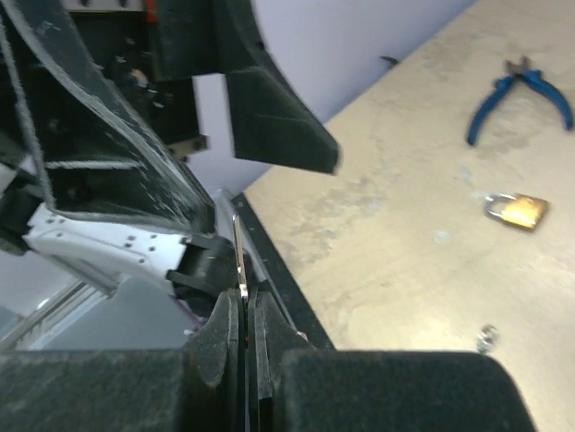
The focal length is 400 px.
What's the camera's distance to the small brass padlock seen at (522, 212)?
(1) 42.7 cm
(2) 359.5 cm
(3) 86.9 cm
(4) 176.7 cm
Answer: 1
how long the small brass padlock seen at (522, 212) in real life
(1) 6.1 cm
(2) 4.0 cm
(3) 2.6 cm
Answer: 1
